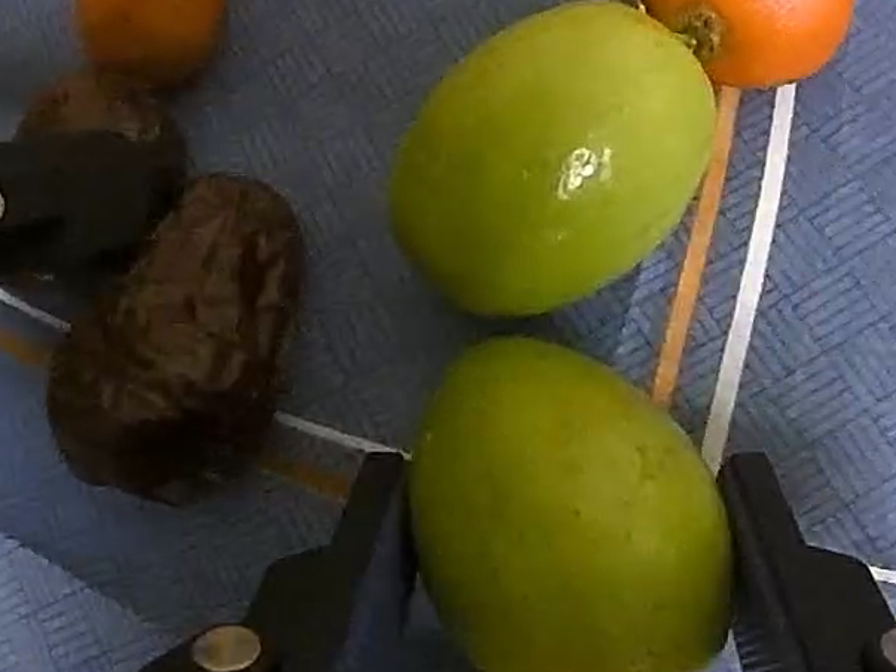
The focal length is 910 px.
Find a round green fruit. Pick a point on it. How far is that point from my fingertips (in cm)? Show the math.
Where the fingertips would meet: pixel (565, 494), depth ≈ 12.9 cm
Round green fruit: pixel (574, 547), depth ≈ 9.3 cm
Forward = object depth - fingertip depth = 9.3 - 12.9 = -3.6 cm
Right of the fingertips ≈ 0.1 cm
Down from the fingertips ≈ -0.4 cm
Distance = √(forward² + right² + down²) = √((-3.6)² + 0.1² + (-0.4)²) = 3.6 cm
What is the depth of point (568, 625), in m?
0.091
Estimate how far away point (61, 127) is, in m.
0.137
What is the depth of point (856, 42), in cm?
15.0
